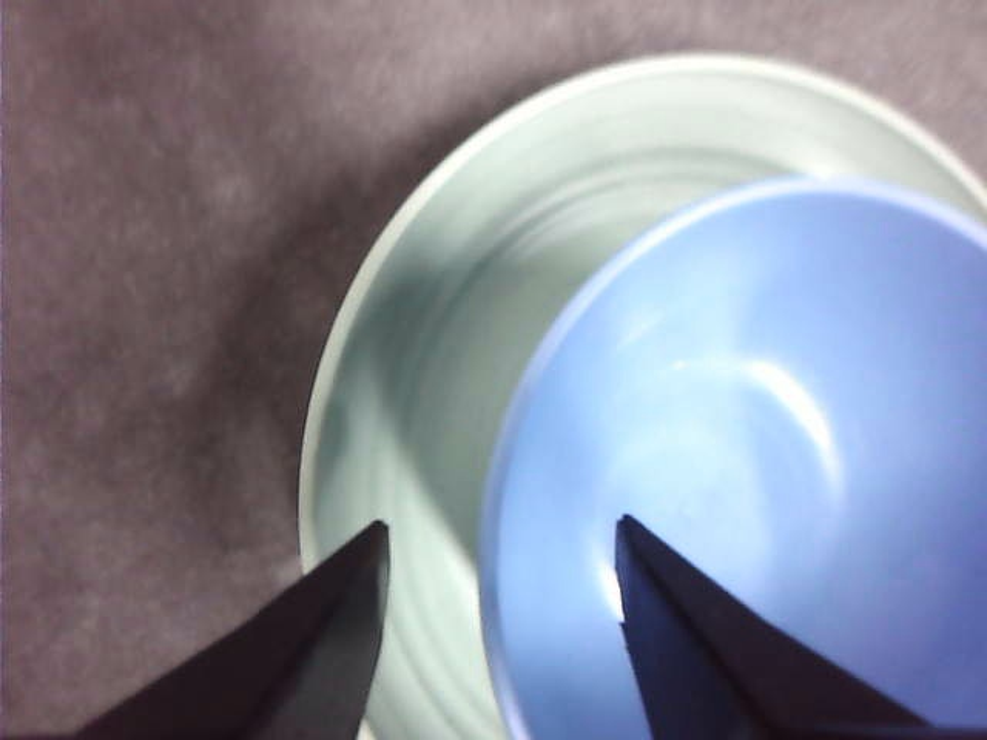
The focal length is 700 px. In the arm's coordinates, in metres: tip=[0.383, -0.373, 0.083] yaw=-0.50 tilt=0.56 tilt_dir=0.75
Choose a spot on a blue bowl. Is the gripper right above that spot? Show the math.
Blue bowl: pixel (762, 386)
Where the gripper would land: (510, 539)
Offset right in the picture ≈ 0.073 m
Offset up in the picture ≈ 0.034 m
Picture right, in the arm's axes = (cos(yaw), sin(yaw)) = (cos(-0.50), sin(-0.50)) = (0.878, -0.479)
Picture up, in the arm's axes = (-sin(yaw), cos(yaw)) = (0.479, 0.878)
Move = offset right × picture right + offset up × picture up = 0.073 × (0.878, -0.479) + 0.034 × (0.479, 0.878) = (0.080, -0.005) m
New position = tip + move = (0.383, -0.373) + (0.080, -0.005) = (0.463, -0.378) m
Distance to move = √(0.080² + (-0.005)²) = 0.080 m
Lined up (within 0.02 m)? 0.080 ≥ 0.02, so no
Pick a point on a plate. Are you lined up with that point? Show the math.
Plate: pixel (464, 281)
Where the gripper would land: (510, 539)
Offset right in the picture ≈ -0.004 m
Offset up in the picture ≈ 0.057 m
Picture right, in the arm's axes = (cos(yaw), sin(yaw)) = (cos(-0.50), sin(-0.50)) = (0.878, -0.479)
Picture up, in the arm's axes = (-sin(yaw), cos(yaw)) = (0.479, 0.878)
Move = offset right × picture right + offset up × picture up = -0.004 × (0.878, -0.479) + 0.057 × (0.479, 0.878) = (0.024, 0.052) m
New position = tip + move = (0.383, -0.373) + (0.024, 0.052) = (0.407, -0.321) m
Distance to move = √(0.024² + 0.052²) = 0.057 m
Lined up (within 0.02 m)? 0.057 ≥ 0.02, so no
